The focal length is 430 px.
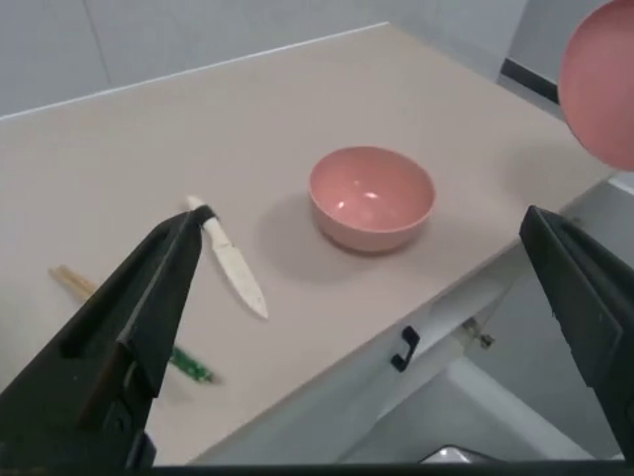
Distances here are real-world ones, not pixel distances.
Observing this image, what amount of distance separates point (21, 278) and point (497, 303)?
35.06 inches

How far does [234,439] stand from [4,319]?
0.842ft

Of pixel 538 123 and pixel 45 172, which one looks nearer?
pixel 45 172

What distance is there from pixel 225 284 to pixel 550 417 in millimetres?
959

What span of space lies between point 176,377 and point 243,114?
1.515 ft

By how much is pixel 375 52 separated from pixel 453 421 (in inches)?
37.40

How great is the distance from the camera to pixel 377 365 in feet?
1.907

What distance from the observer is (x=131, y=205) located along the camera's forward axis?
54.8 cm

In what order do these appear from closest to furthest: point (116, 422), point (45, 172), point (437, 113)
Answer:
point (116, 422), point (45, 172), point (437, 113)

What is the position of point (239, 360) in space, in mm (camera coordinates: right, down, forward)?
(-73, 116, 409)

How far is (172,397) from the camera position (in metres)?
0.380

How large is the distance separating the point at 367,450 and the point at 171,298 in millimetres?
1124

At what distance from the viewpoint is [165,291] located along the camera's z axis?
101mm

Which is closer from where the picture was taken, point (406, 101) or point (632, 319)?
point (632, 319)

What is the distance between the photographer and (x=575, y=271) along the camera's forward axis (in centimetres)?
9.6

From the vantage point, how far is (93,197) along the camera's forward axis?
552 millimetres

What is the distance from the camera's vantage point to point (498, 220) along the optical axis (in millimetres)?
583

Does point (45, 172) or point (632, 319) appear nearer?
point (632, 319)

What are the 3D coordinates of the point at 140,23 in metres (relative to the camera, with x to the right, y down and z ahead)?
(-0.272, -0.332, 0.679)

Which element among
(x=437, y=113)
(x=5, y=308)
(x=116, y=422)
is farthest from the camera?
(x=437, y=113)

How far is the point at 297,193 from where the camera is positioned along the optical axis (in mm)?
586

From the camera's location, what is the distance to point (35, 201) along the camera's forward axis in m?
0.541

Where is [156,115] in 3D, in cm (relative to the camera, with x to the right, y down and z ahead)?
(-25.5, -19.4, 69.8)
